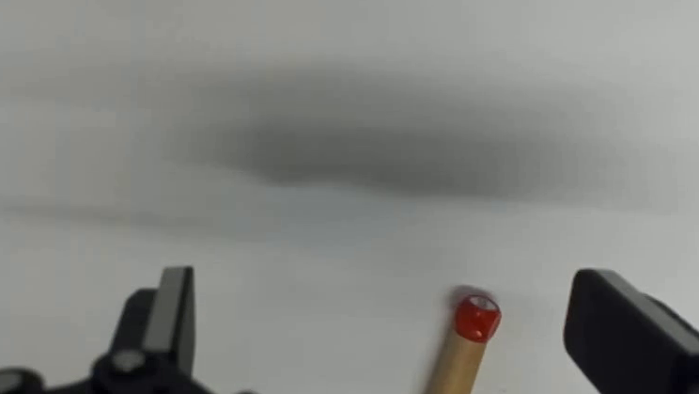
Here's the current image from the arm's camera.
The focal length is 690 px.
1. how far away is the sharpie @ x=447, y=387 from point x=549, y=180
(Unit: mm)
~79 mm
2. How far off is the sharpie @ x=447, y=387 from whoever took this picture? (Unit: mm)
~245 mm
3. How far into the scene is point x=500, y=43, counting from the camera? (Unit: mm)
~213 mm
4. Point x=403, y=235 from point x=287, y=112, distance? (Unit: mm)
~56 mm
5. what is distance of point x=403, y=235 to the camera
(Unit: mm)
~234 mm
